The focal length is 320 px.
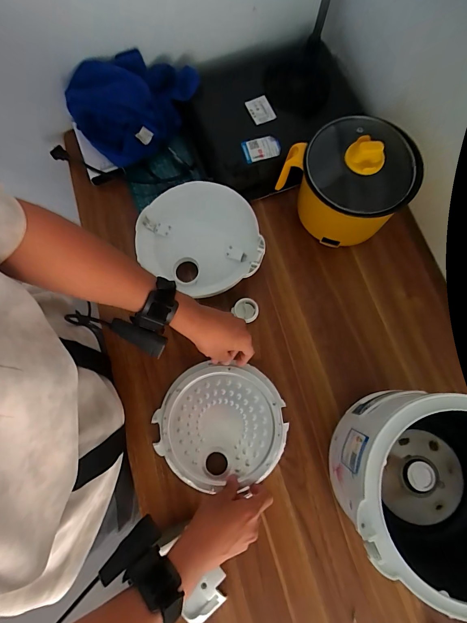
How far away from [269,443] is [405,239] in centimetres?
40.8

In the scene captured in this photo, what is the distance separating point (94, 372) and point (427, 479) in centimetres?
45.9

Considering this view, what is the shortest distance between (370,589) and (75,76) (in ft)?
3.116

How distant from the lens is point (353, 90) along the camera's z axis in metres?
0.658

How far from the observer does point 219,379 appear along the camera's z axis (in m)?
0.514

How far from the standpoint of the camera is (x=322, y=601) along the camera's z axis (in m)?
0.457

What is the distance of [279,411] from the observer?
501 mm

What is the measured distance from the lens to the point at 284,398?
526mm

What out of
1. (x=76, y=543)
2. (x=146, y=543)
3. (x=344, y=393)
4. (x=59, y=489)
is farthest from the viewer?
(x=344, y=393)

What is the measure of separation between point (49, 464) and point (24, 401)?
7.6 centimetres

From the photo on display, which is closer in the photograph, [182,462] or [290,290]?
[182,462]

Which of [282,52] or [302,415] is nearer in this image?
[302,415]

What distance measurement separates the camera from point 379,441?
343 millimetres

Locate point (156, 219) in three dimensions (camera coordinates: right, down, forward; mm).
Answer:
(-137, -162, 560)

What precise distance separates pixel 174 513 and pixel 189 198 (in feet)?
1.679

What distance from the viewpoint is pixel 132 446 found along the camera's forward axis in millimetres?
506

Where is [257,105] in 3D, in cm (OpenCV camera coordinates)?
(4.5, -38.7, 59.5)

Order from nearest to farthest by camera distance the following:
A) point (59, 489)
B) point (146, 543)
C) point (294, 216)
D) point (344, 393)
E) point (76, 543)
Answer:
point (59, 489), point (146, 543), point (76, 543), point (344, 393), point (294, 216)

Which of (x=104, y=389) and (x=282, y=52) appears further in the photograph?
(x=282, y=52)

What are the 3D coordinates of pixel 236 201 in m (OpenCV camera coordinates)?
(0.006, -0.186, 0.536)

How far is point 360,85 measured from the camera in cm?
65.1

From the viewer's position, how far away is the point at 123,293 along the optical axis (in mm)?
357

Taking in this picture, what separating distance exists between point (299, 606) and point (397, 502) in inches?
8.39
